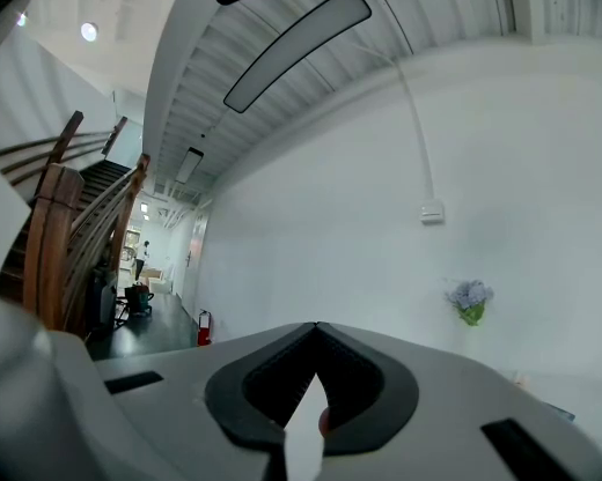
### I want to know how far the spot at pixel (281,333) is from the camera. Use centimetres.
9.7cm

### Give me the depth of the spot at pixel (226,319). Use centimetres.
158.9cm

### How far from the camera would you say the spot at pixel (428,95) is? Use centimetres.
63.7cm

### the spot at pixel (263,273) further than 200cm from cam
nope

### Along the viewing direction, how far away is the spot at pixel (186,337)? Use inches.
76.6in

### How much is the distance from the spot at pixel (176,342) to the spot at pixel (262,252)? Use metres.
1.682m

